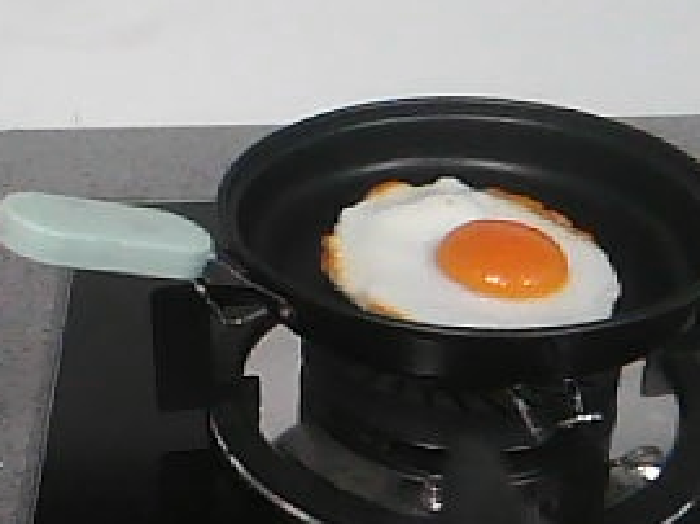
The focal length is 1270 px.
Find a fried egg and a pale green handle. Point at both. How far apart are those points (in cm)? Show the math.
Fried egg: pixel (444, 252), depth ≈ 41.5 cm
Pale green handle: pixel (60, 229), depth ≈ 34.4 cm
Difference across the image ≈ 11.8 cm
Depth difference = 41.5 - 34.4 = 7.1 cm
Distance = √(difference across the image² + depth difference²) = √(11.8² + 7.1²) = 13.8 cm
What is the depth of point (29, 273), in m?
0.569
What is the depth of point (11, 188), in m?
0.644
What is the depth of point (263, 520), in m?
0.418
